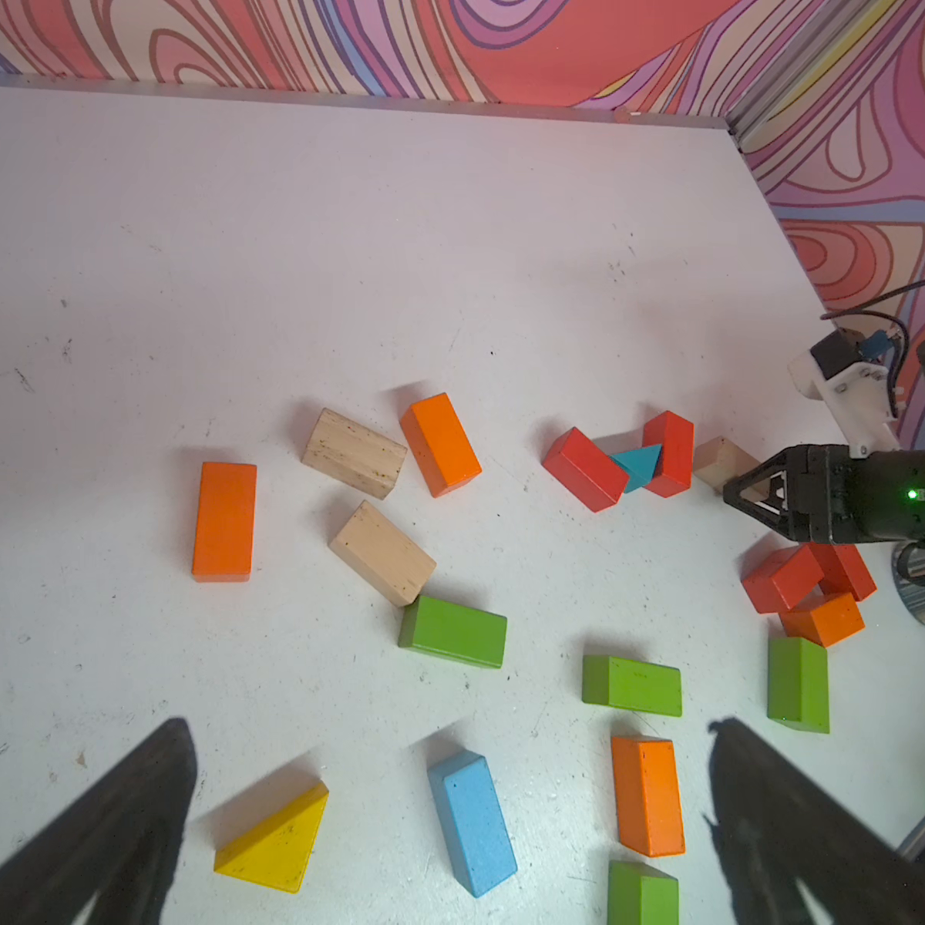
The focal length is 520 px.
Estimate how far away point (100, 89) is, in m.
0.38
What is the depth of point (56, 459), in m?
0.29
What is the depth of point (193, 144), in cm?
39.1
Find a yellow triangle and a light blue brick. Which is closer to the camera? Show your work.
Yellow triangle: at (275, 839), depth ≈ 25.0 cm
Light blue brick: at (471, 820), depth ≈ 28.4 cm
Compare the depths: 25.0 < 28.4
Closer to the camera: yellow triangle
